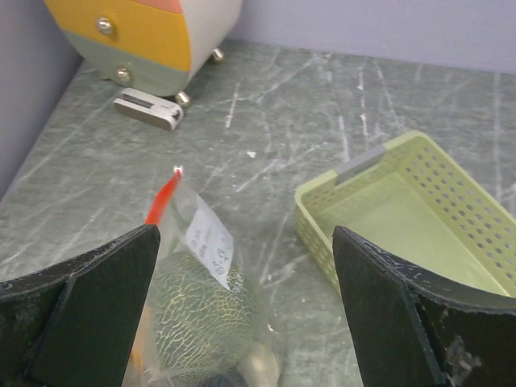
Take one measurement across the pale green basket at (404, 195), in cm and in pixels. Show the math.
Real span ≈ 24.6 cm
Edge pixels: (296, 210), (510, 215)
Span in the image = √((510 - 296)² + (215 - 210)²) = 214 px
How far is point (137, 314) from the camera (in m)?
0.125
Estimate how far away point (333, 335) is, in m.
0.363
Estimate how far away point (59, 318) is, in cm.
7.4
